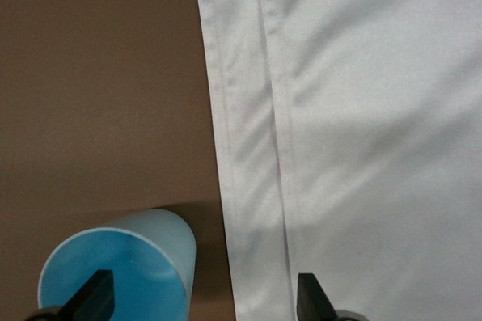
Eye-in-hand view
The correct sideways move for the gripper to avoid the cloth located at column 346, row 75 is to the left.
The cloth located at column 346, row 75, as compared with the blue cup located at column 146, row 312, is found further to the right in the image.
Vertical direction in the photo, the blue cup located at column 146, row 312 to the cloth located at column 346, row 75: up.
